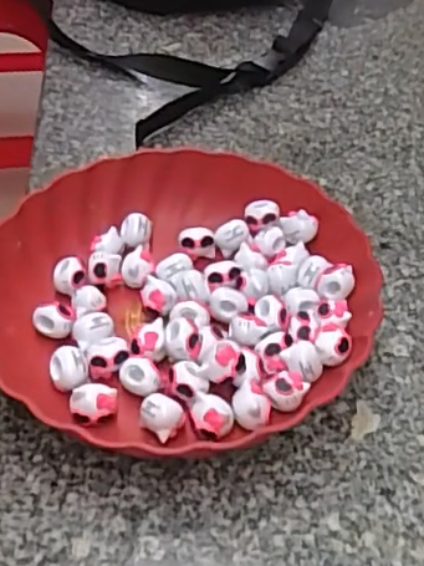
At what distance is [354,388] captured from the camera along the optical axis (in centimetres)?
43.7

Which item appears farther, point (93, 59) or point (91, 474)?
point (93, 59)

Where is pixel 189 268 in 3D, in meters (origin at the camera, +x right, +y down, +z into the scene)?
(-0.015, -0.011, 0.481)

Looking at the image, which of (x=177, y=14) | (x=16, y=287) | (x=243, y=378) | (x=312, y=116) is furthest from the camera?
(x=177, y=14)

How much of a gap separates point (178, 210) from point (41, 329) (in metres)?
0.133

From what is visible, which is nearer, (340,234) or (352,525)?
(352,525)

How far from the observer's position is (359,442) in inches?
16.22

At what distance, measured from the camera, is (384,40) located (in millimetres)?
753

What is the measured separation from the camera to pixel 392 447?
41.1cm

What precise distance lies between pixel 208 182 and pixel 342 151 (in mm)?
155

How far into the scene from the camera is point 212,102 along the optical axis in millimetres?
665

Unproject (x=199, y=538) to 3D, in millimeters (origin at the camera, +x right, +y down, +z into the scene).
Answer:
(-6, 132, 374)

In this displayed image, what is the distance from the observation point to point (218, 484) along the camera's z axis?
395mm

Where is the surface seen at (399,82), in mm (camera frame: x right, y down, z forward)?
(188, -201, 688)

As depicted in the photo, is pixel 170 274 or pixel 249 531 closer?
pixel 249 531

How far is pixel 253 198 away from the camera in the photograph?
515 mm

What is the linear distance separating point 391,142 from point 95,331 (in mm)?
331

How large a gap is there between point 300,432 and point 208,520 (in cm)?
7.5

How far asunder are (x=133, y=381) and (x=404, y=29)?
0.554 metres

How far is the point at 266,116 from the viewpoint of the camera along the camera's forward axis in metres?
0.650

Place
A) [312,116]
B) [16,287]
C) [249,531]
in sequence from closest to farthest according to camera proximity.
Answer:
[249,531], [16,287], [312,116]

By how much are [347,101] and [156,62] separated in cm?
19.1

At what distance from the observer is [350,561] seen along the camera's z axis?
36.6 centimetres
